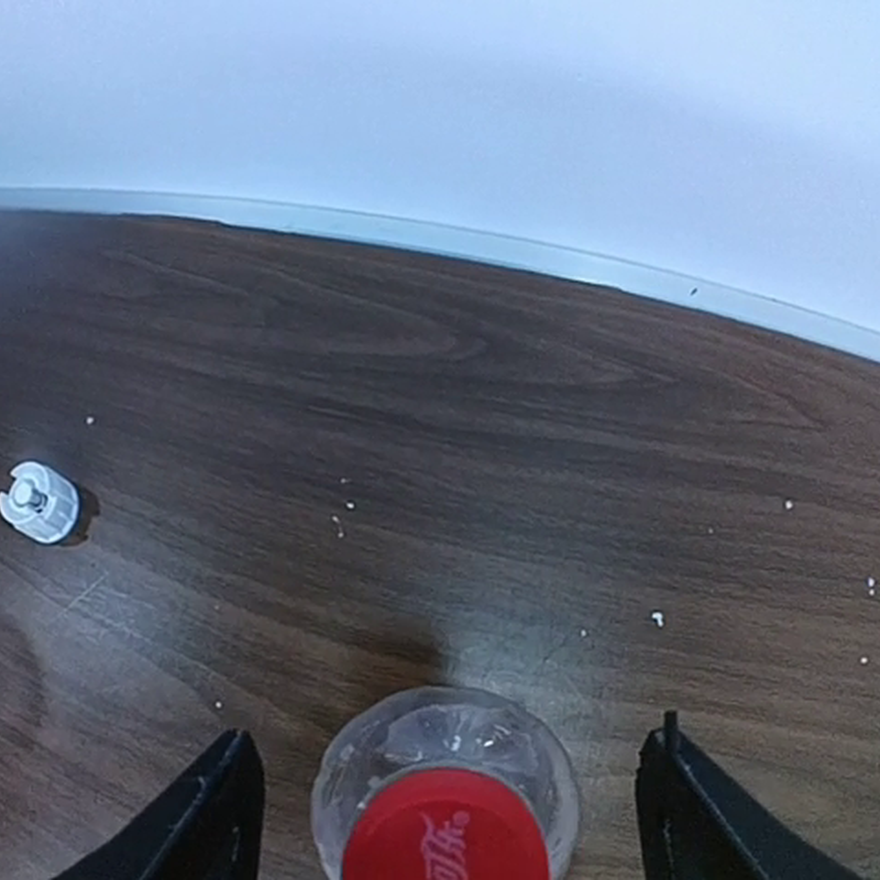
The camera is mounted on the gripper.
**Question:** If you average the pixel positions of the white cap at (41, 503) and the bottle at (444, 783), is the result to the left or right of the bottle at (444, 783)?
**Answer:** Left.

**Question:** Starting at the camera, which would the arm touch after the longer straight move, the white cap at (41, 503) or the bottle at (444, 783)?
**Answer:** The white cap.

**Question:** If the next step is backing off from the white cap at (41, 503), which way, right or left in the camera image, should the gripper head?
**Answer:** Right.

